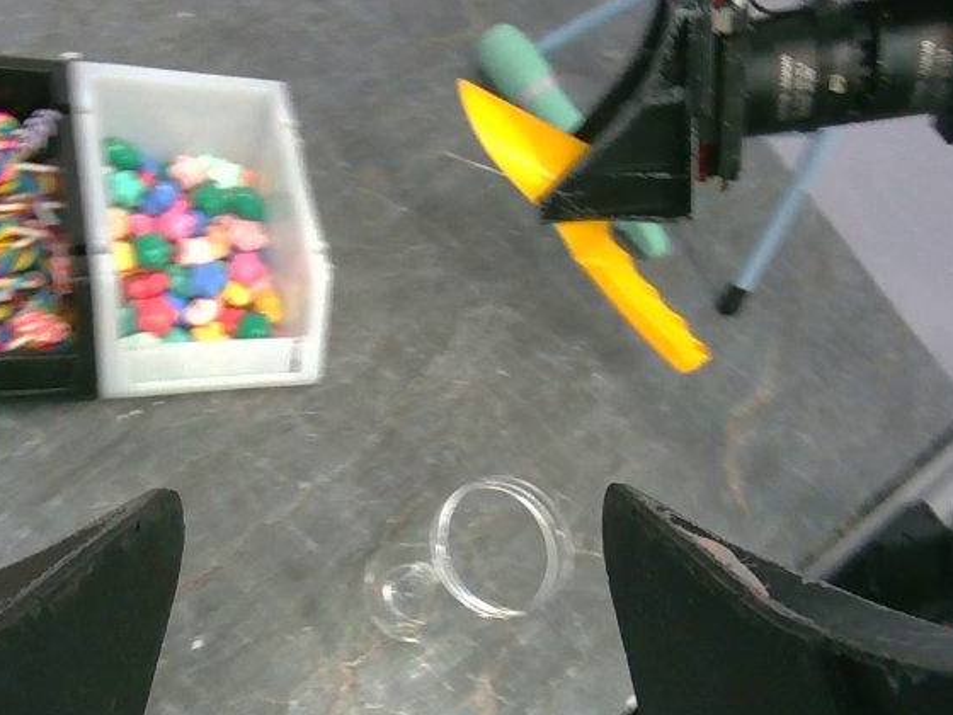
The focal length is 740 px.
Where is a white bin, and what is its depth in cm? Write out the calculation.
Location: (177, 111)
Edges: (191, 74), (220, 388)
Size in pixels = sqrt((220 - 191)**2 + (388 - 74)**2) = 315 px
True size ~ 18.3 cm
Distance from the camera = focal length * true size / size in pixels = 740 * 18.3 / 315 = 43.0 cm
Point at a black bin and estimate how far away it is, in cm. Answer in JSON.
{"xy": [12, 85], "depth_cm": 39.3}
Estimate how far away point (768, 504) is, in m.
0.558
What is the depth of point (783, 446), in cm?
58.8
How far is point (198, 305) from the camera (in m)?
0.429
